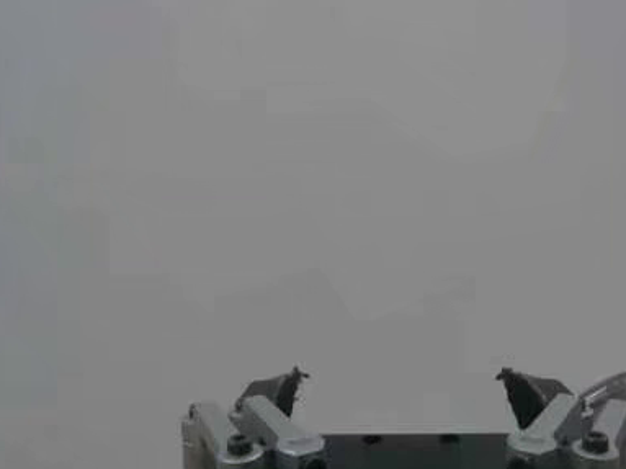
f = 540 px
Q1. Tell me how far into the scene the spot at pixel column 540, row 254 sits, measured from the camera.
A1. 69.8 cm

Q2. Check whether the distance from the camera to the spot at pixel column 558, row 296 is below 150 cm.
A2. yes

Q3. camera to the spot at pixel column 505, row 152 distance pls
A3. 71.9 cm

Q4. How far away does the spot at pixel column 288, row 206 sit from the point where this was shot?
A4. 71.2 cm

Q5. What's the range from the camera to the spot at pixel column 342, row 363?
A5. 68.2 cm

